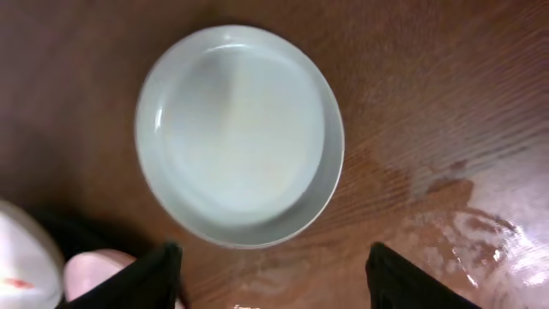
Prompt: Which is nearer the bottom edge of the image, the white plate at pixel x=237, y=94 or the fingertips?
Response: the fingertips

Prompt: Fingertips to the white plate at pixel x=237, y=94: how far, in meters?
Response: 0.177

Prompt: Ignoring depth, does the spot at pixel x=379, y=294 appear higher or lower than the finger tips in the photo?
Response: lower

